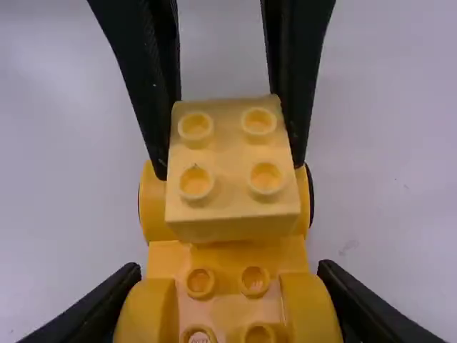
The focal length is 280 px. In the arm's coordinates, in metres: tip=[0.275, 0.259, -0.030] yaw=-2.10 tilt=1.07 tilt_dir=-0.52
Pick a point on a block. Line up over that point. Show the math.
Block: at (232, 189)
Where the gripper would land: (231, 277)
Error right in the picture ≈ 0.002 m
Error up in the picture ≈ 0.010 m
Picture right, in the arm's axes = (cos(yaw), sin(yaw)) = (cos(-2.10), sin(-2.10)) = (-0.505, -0.863)
Picture up, in the arm's axes = (-sin(yaw), cos(yaw)) = (0.863, -0.505)
Move = error right × picture right + error up × picture up = 0.002 × (-0.505, -0.863) + 0.010 × (0.863, -0.505) = (0.008, -0.007) m
Goal = tip + move = (0.275, 0.259) + (0.008, -0.007) = (0.283, 0.252) m
Distance to move = √(0.008² + (-0.007)²) = 0.011 m
Lined up to begin with (within 0.02 m)? 0.011 < 0.02, so yes
